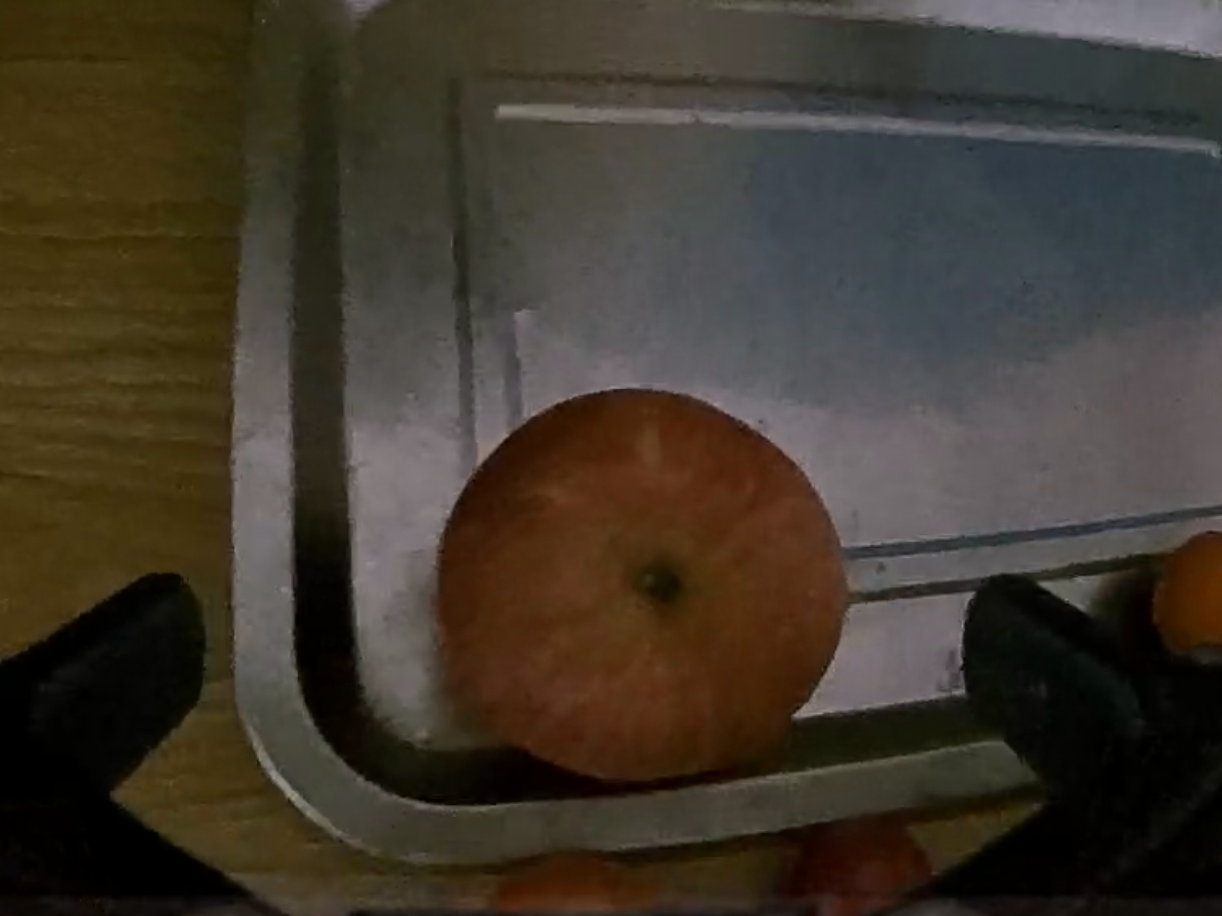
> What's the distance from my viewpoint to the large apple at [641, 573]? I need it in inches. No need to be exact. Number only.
7
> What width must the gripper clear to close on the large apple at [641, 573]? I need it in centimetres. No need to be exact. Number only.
6
